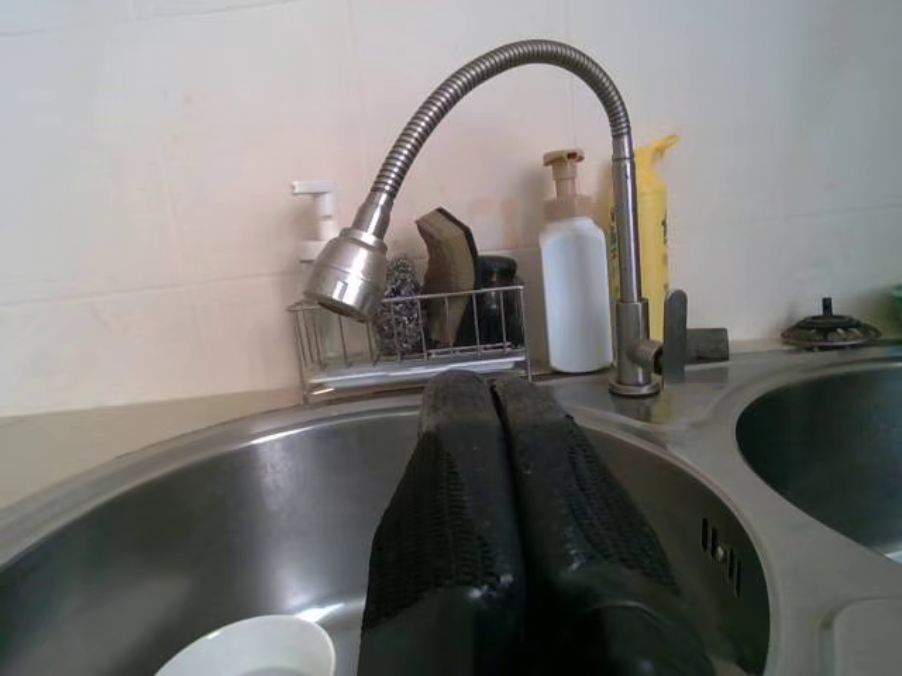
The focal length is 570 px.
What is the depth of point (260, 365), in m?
0.55
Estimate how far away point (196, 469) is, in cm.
39.9
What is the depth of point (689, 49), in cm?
49.7
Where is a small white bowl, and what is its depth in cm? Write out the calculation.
Location: (254, 651)
Edges: (188, 645), (333, 645)
Size in pixels = 333 - 188 = 145 px
Actual size: about 9.2 cm
Distance = focal length * actual size / size in pixels = 570 * 9.2 / 145 = 36.2 cm
